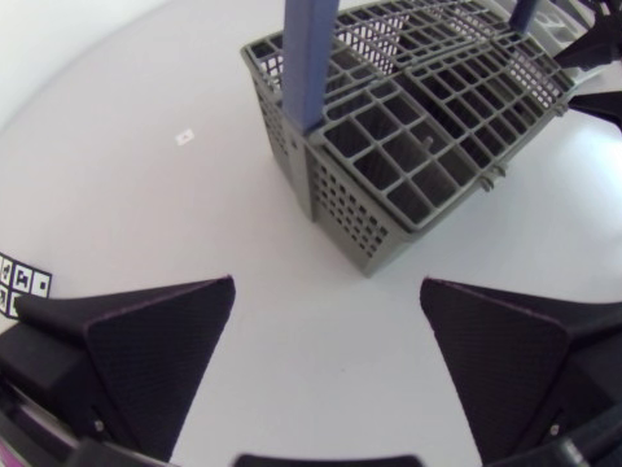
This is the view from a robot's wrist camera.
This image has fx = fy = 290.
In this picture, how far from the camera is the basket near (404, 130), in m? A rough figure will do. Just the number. 0.12
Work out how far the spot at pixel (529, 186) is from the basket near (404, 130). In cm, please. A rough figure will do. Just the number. 22
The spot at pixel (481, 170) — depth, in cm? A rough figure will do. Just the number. 12
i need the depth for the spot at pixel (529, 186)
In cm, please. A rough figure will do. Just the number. 24
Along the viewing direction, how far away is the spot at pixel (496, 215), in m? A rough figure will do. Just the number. 0.23
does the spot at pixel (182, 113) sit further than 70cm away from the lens no
